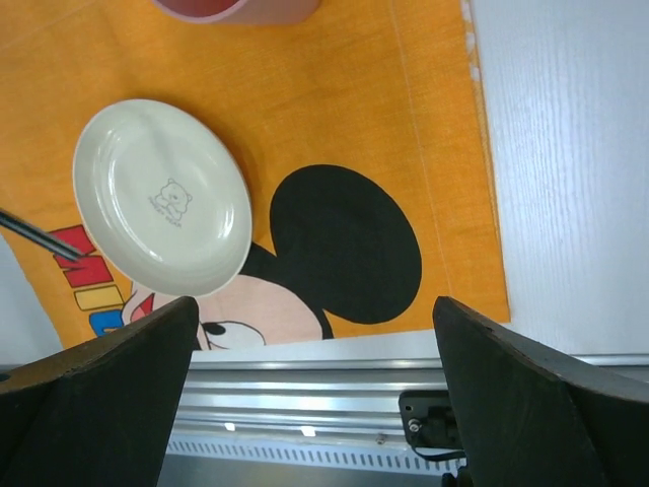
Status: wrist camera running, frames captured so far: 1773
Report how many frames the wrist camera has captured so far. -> 1773 frames
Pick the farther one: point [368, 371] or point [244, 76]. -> point [368, 371]
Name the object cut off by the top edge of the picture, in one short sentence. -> It is a pink cup.
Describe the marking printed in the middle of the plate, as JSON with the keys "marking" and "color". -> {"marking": "small outline drawing of a bear-like animal with text beneath it", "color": "gray"}
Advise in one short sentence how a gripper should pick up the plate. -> Grip it gently by the rim and keep it level so it doesn't slip or chip.
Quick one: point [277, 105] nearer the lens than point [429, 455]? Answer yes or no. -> yes
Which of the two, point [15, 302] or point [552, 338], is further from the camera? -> point [15, 302]
